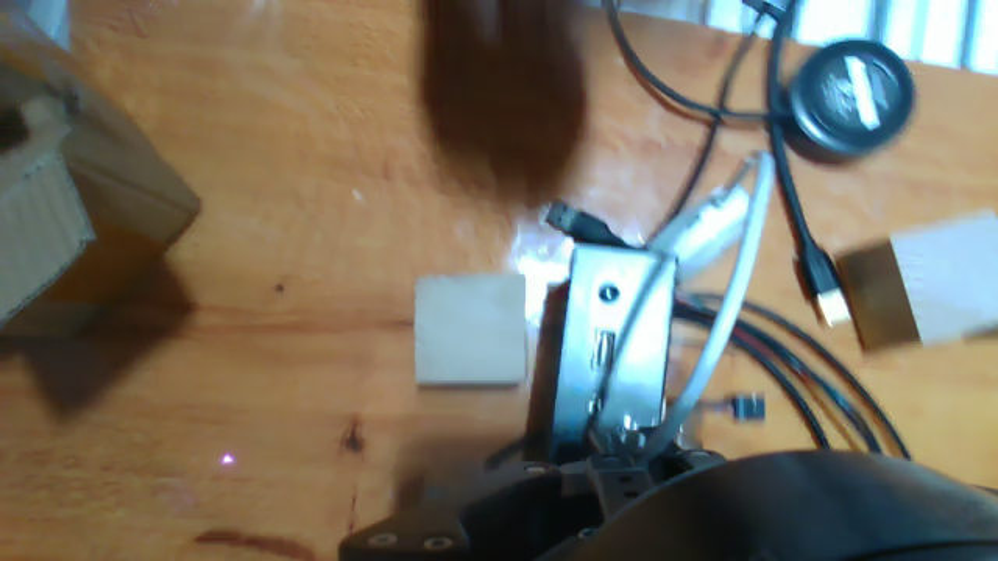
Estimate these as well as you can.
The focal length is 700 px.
- Dragging the cardboard box at (99, 203) to the left in the image: away from the centre or toward the centre?
- Away from the centre
- Which side edge, right or left, would the black puck leave the frame through if it took the shortest horizontal path out?
- Right
- To slide the black puck toward the centre of the photo, which side of it should I push, left or right?
- Right
